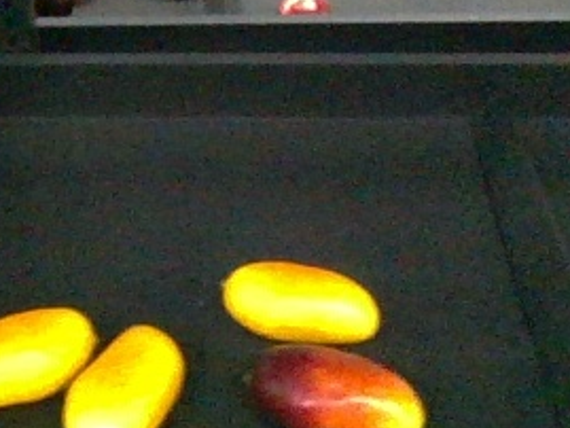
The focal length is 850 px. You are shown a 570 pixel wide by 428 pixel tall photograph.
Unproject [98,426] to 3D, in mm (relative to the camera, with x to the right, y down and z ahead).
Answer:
(-119, 136, 532)

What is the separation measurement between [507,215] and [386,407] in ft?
0.955

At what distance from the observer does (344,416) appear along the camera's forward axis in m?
0.561

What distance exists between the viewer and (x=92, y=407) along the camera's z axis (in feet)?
1.779

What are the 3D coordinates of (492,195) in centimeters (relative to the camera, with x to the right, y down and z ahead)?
(19.4, -1.8, 83.4)

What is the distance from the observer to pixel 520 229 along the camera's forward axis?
761mm

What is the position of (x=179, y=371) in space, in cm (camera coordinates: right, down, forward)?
(-7.6, 11.2, 59.9)

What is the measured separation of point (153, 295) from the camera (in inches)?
27.52

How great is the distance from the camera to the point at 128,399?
0.552m

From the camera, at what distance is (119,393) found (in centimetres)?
55.4

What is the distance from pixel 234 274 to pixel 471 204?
10.68 inches

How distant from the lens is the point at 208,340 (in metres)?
0.658

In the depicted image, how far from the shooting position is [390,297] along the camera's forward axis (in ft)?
2.345

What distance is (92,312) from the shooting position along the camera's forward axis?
0.677 metres
